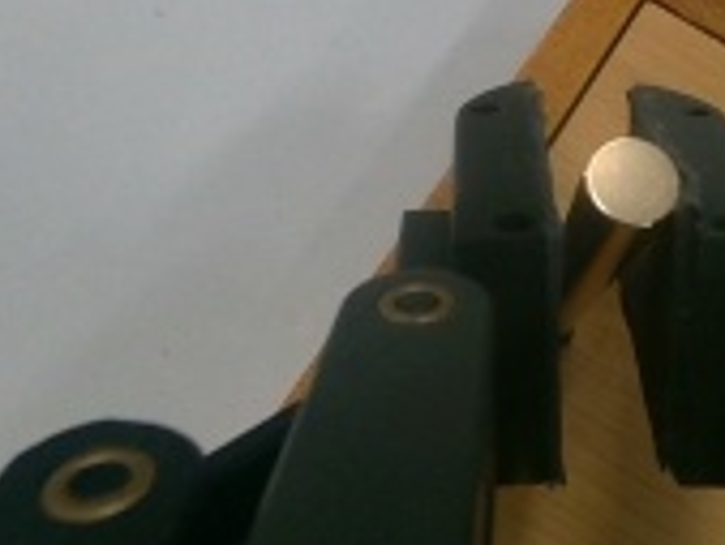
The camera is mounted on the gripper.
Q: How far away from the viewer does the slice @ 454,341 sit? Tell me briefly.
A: This photo doesn't show any slice.
